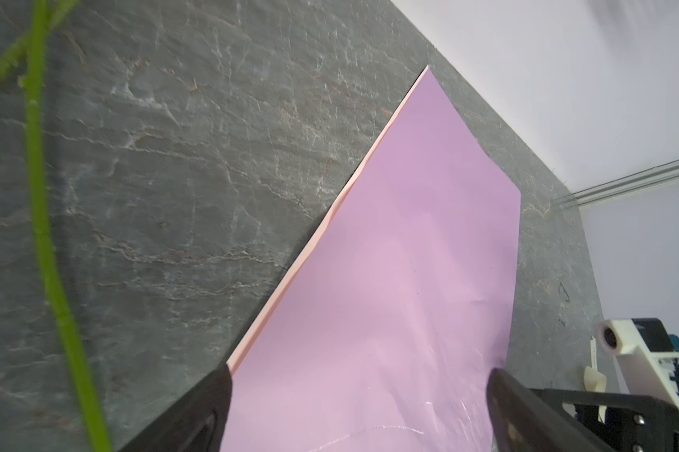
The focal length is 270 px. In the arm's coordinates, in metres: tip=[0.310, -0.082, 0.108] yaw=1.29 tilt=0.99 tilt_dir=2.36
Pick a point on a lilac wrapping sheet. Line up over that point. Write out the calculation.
Lilac wrapping sheet: pixel (377, 349)
Spot straight below the gripper: (257, 370)
Offset right in the image ≈ 0.097 m
Offset up in the image ≈ 0.009 m
Image right, in the arm's axes = (cos(yaw), sin(yaw)) = (cos(1.29), sin(1.29)) = (0.277, 0.961)
Image up, in the arm's axes = (-sin(yaw), cos(yaw)) = (-0.961, 0.277)
Move = offset right * image right + offset up * image up = 0.097 * (0.277, 0.961) + 0.009 * (-0.961, 0.277) = (0.018, 0.096) m
Goal = tip + move = (0.310, -0.082) + (0.018, 0.096) = (0.328, 0.014) m
Distance to move = sqrt(0.018^2 + 0.096^2) = 0.098 m
Lined up before the move (within 0.02 m)? 0.098 >= 0.02, so no
